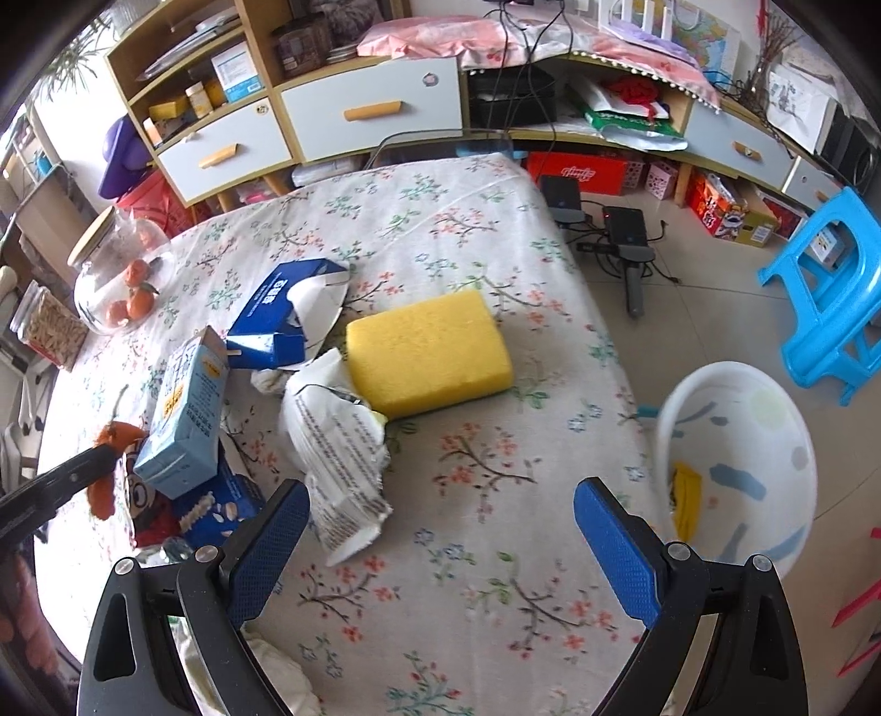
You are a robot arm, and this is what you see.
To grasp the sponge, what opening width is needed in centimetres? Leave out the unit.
8.6
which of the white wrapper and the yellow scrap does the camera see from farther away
yellow scrap
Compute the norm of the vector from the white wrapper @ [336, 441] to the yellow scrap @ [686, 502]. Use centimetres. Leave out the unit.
35.9
